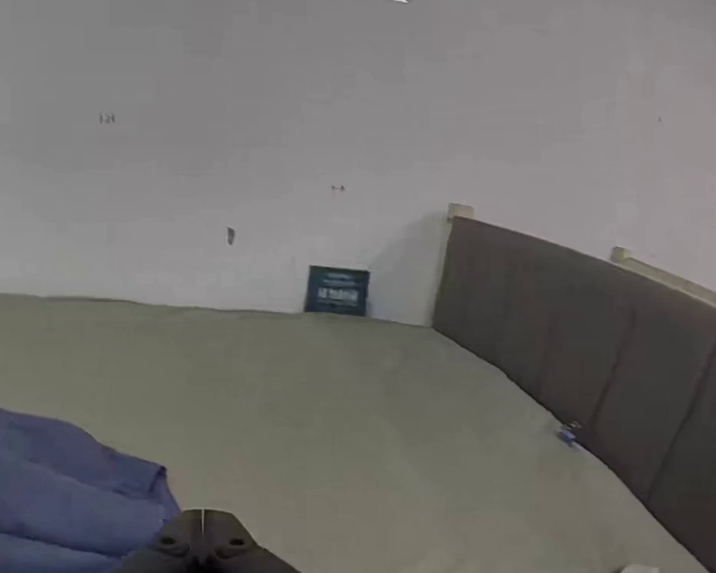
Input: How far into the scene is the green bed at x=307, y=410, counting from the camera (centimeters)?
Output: 65.8 centimeters.
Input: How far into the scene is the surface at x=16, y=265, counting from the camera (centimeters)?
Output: 89.3 centimeters.
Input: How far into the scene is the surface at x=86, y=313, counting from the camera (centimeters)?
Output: 85.3 centimeters.
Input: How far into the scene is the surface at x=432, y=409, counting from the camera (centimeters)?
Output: 72.5 centimeters.
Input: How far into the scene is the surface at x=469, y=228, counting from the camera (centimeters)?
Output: 113.0 centimeters.
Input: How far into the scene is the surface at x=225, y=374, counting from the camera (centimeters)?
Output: 72.4 centimeters.
